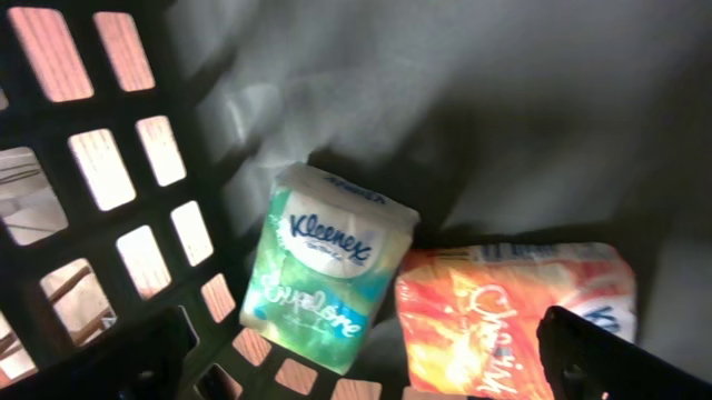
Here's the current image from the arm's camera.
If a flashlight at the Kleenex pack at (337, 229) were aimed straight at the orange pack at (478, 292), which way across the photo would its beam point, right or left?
right
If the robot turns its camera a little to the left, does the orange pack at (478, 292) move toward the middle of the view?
no
